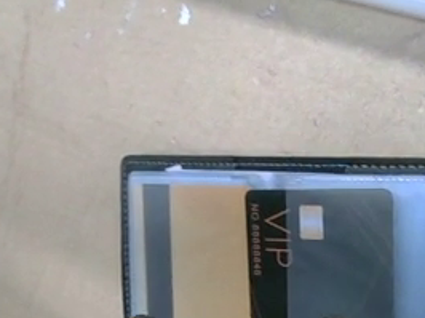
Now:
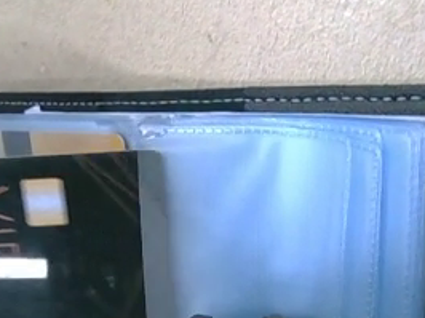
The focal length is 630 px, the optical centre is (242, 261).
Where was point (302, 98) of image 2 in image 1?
[388, 165]
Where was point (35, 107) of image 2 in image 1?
[177, 166]
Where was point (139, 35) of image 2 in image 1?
[259, 120]
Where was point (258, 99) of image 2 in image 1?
[355, 165]
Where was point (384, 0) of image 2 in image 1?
out of view
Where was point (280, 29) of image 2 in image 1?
[370, 119]
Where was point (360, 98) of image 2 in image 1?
out of view
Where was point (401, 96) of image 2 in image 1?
out of view
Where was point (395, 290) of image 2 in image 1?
out of view
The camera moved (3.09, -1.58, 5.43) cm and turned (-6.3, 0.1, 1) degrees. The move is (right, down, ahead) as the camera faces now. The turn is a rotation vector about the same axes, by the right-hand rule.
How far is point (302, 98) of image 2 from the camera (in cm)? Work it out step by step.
Match in image 1: (388, 165)
Lens distortion: small
Without the rotation = (388, 165) rotated by (6.3, -0.1, -1) degrees = (388, 90)
Shift in x = 388 - 302 = 86 px
Pixels from centre = 388 - 242 = 146 px
Depth = (focal length · move right - pixels from centre · move ahead) / shift = (630 · 3.09 - 146 · 5.43) / 86 = (1946.7 - 792.78) / 86 = 1153.92 / 86 = 13.4 cm
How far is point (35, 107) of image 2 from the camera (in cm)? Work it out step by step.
Match in image 1: (177, 166)
Lens distortion: small
Without the rotation = (177, 166) rotated by (6.3, -0.1, -1) degrees = (172, 95)
Shift in x = 172 - 35 = 137 px
Pixels from centre = 172 - 242 = -70 px
Depth = (focal length · move right - pixels from centre · move ahead) / shift = (630 · 3.09 - (-70) · 5.43) / 137 = (1946.7 - (-380.1)) / 137 = 2326.8 / 137 = 17.0 cm
